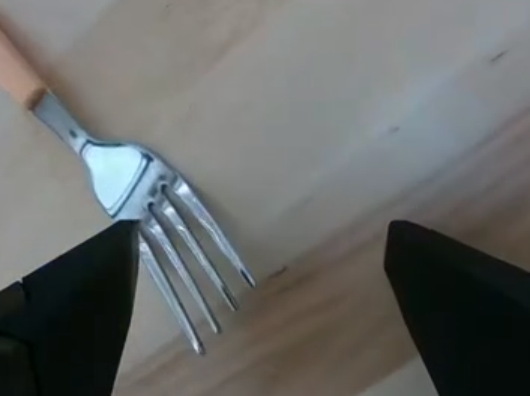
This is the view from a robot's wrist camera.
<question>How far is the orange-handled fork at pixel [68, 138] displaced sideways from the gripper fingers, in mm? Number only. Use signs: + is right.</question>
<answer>-56</answer>
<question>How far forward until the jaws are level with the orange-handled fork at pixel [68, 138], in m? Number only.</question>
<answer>0.042</answer>
